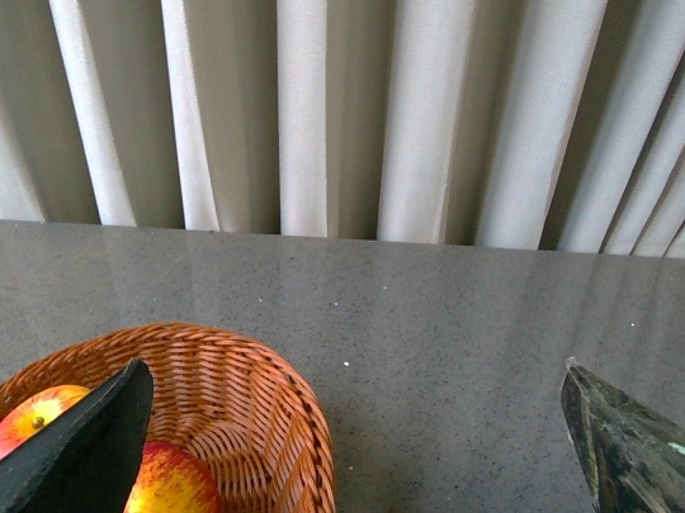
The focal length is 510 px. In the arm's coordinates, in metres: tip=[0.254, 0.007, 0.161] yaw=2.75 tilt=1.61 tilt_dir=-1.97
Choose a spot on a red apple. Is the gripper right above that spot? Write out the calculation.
Red apple: at (43, 407)
Spot straight below the gripper: below the image
Error right in the image ≈ -0.169 m
Error up in the image ≈ 0.162 m
Image right, in the arm's axes = (cos(yaw), sin(yaw)) = (cos(2.75), sin(2.75)) = (-0.924, 0.382)
Image up, in the arm's axes = (-sin(yaw), cos(yaw)) = (-0.382, -0.924)
Move = error right · image right + error up · image up = -0.169 · (-0.924, 0.382) + 0.162 · (-0.382, -0.924) = (0.094, -0.214) m
Target = tip + move = (0.254, 0.007) + (0.094, -0.214) = (0.348, -0.207) m
Distance to move = √(0.094² + (-0.214)²) = 0.234 m
Lined up (within 0.02 m)? 0.234 ≥ 0.02, so no
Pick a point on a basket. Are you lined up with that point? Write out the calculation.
Basket: at (232, 403)
Spot straight below the gripper: below the image
Error right in the image ≈ -0.058 m
Error up in the image ≈ 0.216 m
Image right, in the arm's axes = (cos(yaw), sin(yaw)) = (cos(2.75), sin(2.75)) = (-0.924, 0.382)
Image up, in the arm's axes = (-sin(yaw), cos(yaw)) = (-0.382, -0.924)
Move = error right · image right + error up · image up = -0.058 · (-0.924, 0.382) + 0.216 · (-0.382, -0.924) = (-0.029, -0.222) m
Target = tip + move = (0.254, 0.007) + (-0.029, -0.222) = (0.225, -0.215) m
Distance to move = √((-0.029)² + (-0.222)²) = 0.224 m
Lined up (within 0.02 m)? 0.224 ≥ 0.02, so no
